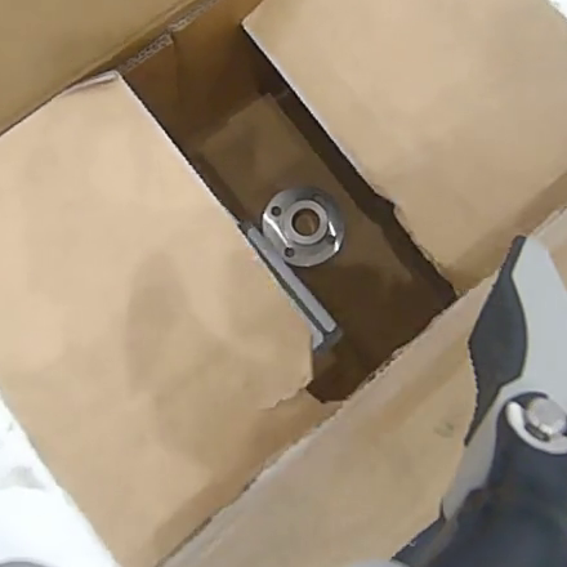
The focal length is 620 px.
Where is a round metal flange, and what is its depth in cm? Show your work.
Pixel: (304, 222)
Endpoints: (279, 193), (332, 257)
Size in the image = sqrt((332 - 279)**2 + (257 - 193)**2) = 83 px
True size ~ 5.5 cm
Depth = focal length * true size / size in the image = 620 * 5.5 / 83 = 41.1 cm
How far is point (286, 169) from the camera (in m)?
0.433
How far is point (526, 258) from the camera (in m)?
0.115
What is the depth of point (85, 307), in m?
0.256
